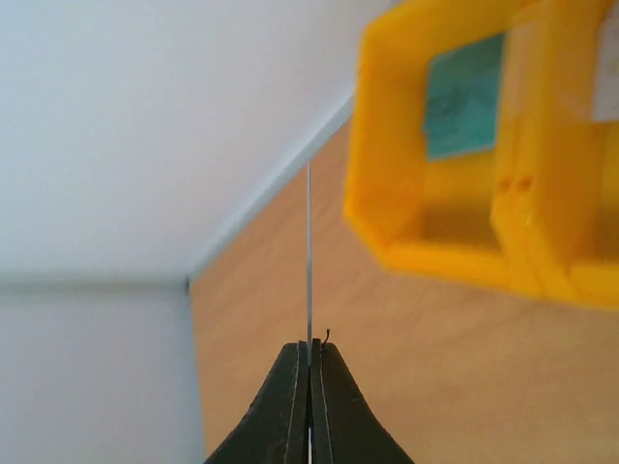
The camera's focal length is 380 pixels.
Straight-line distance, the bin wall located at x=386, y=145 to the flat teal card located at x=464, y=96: 64 millimeters.
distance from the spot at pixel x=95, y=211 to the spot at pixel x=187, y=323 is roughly 372 millimeters
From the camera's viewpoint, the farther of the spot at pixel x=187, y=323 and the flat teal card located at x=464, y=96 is the spot at pixel x=187, y=323.
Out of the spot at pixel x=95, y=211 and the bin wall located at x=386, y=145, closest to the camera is the bin wall located at x=386, y=145.
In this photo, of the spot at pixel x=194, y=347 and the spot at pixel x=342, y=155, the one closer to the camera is the spot at pixel x=342, y=155.
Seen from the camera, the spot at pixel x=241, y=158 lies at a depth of 464 millimeters.
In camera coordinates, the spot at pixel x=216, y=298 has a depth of 641 millimeters.
